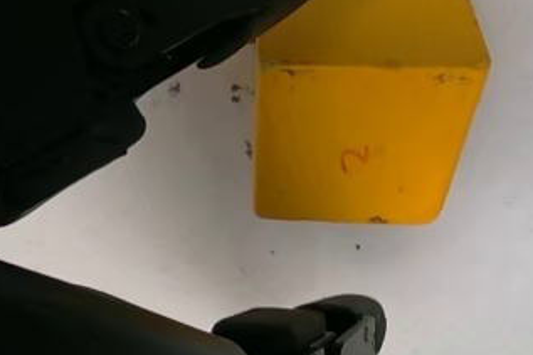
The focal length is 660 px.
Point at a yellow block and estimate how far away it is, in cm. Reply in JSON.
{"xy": [369, 86], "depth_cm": 13.6}
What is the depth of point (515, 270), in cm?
25.7
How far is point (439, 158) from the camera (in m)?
0.148
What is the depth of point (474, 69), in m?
0.132
